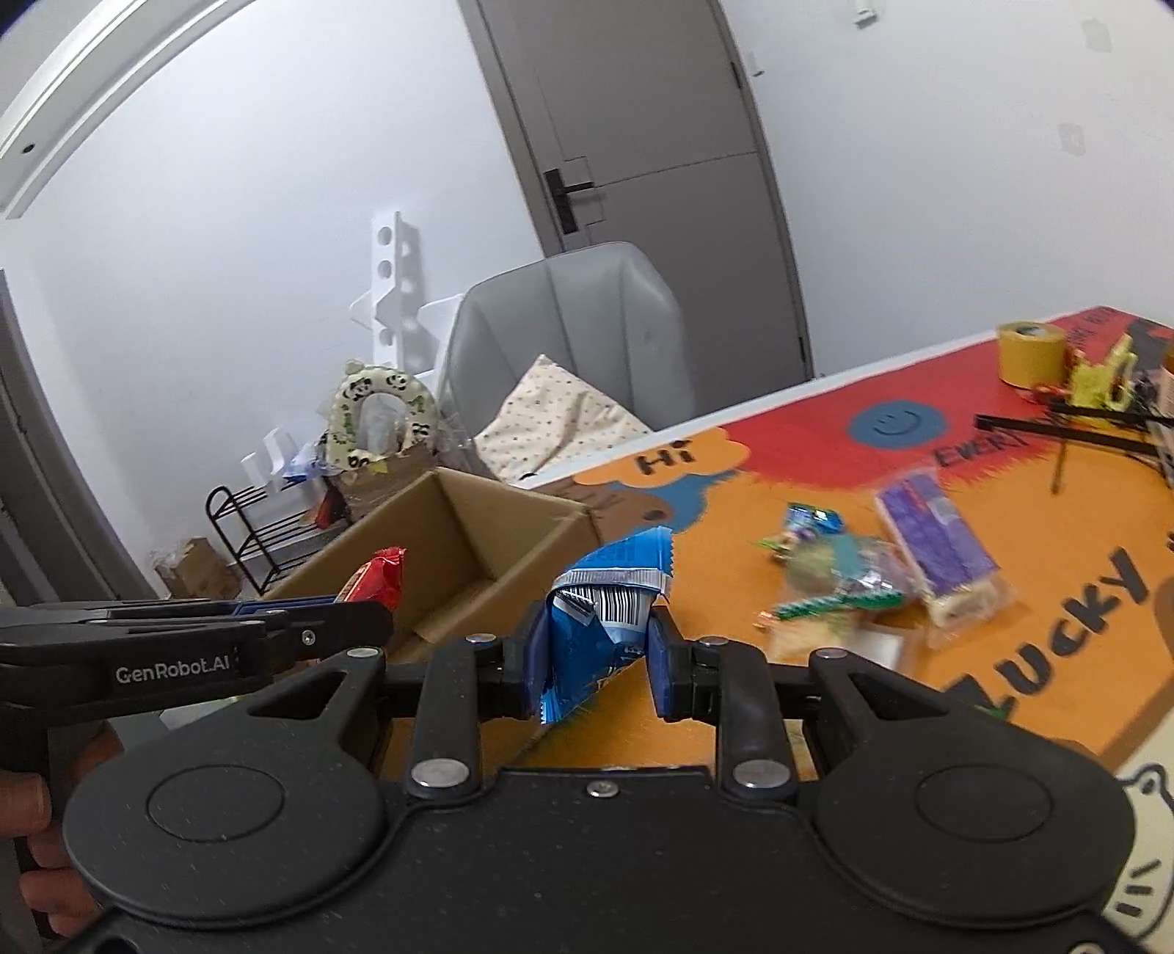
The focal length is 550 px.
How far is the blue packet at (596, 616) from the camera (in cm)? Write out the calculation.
True span ≈ 2.8 cm
Opposite edges: (564, 574), (632, 661)
Apparent span = √((632 - 564)² + (661 - 574)²) = 110 px
Distance = focal length · true span / apparent span = 550 · 2.8 / 110 = 14.0 cm
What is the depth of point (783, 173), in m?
1.620
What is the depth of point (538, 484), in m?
0.554
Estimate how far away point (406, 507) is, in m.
0.368
